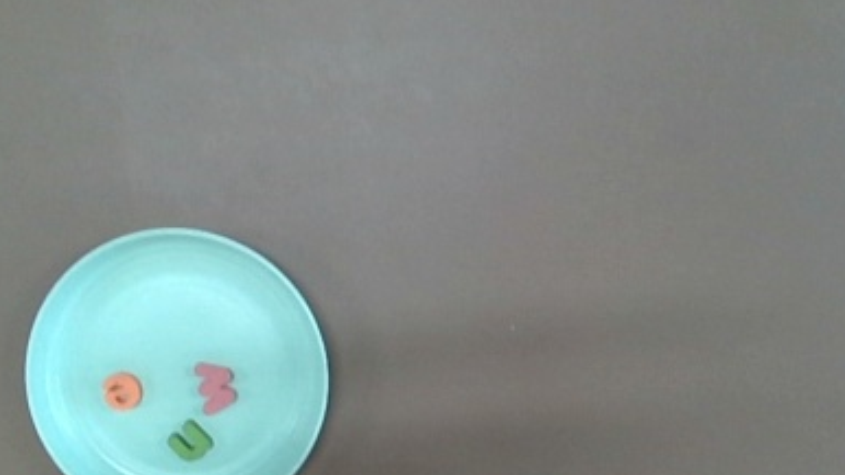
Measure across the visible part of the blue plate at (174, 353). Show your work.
Physical span ≈ 19.7 cm
Edge pixels: (27, 377), (327, 377)
Span in pixels = 327 − 27 = 300 px
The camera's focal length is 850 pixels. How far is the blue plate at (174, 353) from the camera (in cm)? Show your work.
Distance from the camera = focal length × physical span / span in pixels = 850 × 19.7 / 300 = 55.8 cm
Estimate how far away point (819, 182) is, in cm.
55.7
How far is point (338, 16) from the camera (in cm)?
54.6
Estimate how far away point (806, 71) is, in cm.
54.7
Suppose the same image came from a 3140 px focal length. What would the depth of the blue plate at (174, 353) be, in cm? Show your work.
Distance from the camera = focal length × physical span / span in pixels = 3140 × 19.7 / 300 = 206.2 cm
